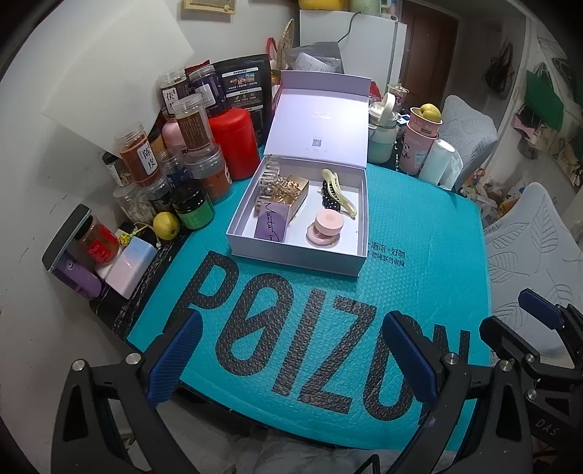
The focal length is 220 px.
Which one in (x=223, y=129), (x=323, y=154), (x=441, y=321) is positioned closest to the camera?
(x=441, y=321)

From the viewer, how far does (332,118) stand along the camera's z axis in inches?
17.61

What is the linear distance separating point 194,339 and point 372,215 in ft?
1.36

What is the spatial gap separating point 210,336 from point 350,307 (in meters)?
0.22

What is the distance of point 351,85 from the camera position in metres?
0.43

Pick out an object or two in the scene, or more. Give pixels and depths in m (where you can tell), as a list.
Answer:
- purple card (272,226): 0.369 m
- gold case (298,183)
- red canister (233,142): 0.417 m
- black dotted clip (330,204): 0.415 m
- open lilac gift box (292,259): 0.355 m
- mint bottle (381,135): 0.461 m

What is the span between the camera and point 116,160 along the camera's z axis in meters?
0.31

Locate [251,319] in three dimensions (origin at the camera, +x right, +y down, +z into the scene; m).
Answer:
(-0.059, 0.110, 0.320)

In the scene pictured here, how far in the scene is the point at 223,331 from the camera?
0.31 metres

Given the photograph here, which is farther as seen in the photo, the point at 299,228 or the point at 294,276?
the point at 299,228

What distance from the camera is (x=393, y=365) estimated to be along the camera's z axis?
0.887 ft

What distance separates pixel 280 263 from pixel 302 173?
0.22 metres

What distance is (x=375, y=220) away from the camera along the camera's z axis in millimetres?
426

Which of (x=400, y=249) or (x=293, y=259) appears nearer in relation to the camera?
(x=293, y=259)

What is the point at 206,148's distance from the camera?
0.38m

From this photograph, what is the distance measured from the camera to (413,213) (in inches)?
16.99

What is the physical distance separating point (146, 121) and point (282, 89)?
34.6 centimetres

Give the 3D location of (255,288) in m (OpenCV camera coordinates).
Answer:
(-0.056, 0.066, 0.350)
